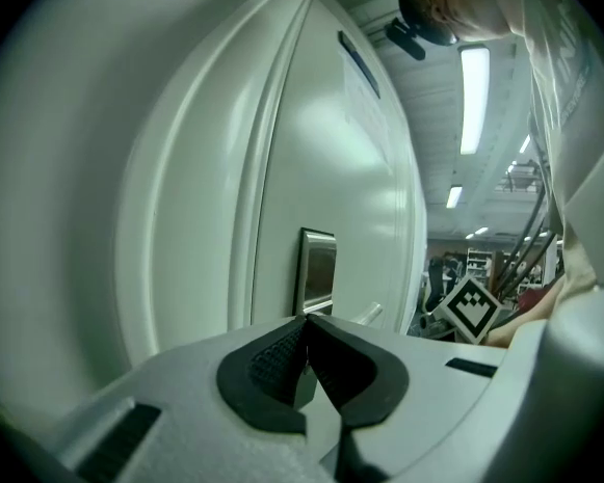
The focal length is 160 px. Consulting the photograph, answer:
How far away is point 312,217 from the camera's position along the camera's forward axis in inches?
8.25

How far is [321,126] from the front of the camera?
0.216m

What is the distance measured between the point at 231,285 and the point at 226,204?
0.230 feet

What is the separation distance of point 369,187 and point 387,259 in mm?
273

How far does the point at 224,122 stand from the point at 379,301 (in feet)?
1.905

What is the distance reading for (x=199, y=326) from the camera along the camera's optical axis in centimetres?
10.0

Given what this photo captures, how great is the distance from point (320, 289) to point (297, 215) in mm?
106

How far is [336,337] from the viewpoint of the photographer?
2.96 inches

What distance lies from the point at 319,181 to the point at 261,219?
112 mm

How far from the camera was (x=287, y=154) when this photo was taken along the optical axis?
0.172 m

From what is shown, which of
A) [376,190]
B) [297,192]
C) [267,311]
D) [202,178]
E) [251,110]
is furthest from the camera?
[376,190]

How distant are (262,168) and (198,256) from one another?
103 mm

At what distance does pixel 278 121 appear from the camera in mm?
158

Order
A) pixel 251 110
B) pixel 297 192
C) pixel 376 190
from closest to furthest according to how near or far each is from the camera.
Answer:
pixel 251 110
pixel 297 192
pixel 376 190

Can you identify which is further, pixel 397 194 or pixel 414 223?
pixel 414 223

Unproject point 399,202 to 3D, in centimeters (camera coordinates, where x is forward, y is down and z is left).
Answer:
(61.1, -17.0, -42.6)

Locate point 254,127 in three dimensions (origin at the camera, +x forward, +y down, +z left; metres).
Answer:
(0.130, -0.113, 0.047)

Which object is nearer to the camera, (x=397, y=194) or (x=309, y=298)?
(x=309, y=298)

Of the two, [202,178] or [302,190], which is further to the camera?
[302,190]

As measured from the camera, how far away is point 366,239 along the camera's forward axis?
352 mm

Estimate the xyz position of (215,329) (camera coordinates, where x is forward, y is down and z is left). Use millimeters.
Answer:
(114, 76, 73)

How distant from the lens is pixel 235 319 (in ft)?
0.439

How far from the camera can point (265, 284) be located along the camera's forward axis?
163 millimetres
